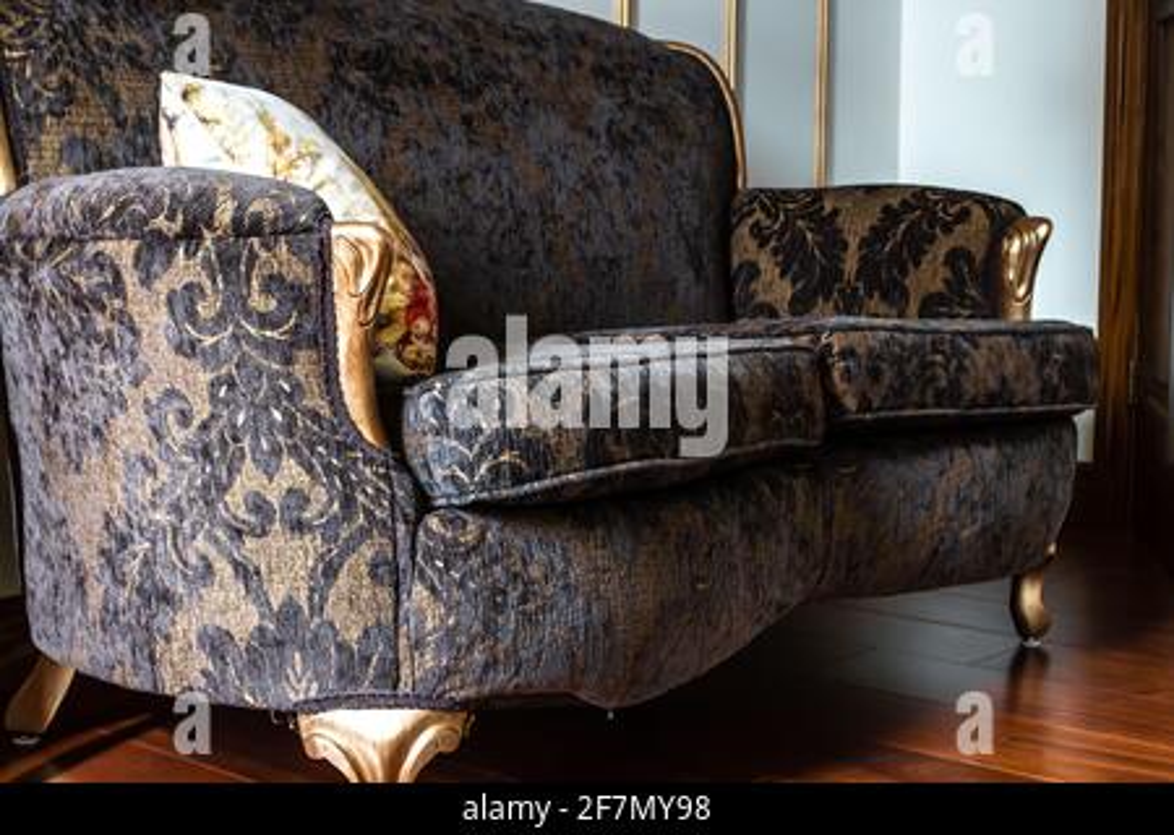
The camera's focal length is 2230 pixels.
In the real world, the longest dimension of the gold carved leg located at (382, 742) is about 0.2 metres.
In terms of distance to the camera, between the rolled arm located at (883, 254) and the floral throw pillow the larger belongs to the rolled arm.
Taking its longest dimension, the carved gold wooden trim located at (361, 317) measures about 0.2 metres.
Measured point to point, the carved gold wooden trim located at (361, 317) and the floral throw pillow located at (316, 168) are 0.4 metres apart.
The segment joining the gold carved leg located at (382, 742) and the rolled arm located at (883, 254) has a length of 1.6 metres.
